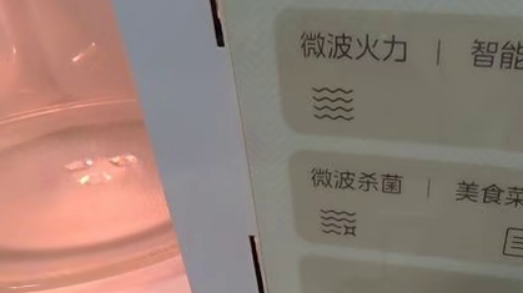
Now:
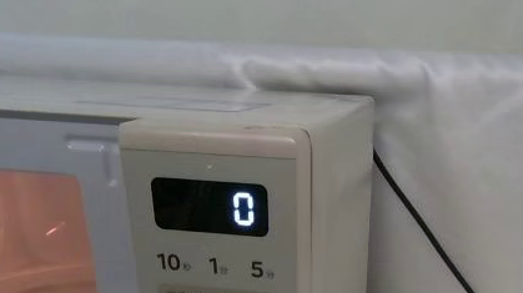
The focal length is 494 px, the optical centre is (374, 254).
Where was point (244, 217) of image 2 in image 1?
out of view
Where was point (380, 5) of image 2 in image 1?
out of view
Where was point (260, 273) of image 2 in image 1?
out of view
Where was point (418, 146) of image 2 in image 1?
out of view
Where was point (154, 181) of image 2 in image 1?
out of view
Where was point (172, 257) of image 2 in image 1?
out of view
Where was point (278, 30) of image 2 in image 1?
out of view
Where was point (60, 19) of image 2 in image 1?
out of view
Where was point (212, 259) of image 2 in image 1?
out of view
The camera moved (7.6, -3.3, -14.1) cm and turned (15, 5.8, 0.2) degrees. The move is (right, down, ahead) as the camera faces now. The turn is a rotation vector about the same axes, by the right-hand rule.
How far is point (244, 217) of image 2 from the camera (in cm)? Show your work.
Same point in image 1: out of view, so can't triangulate
Depth ≈ 21.5 cm
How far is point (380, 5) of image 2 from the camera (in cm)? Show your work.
Same point in image 1: out of view, so can't triangulate
Depth ≈ 54.4 cm
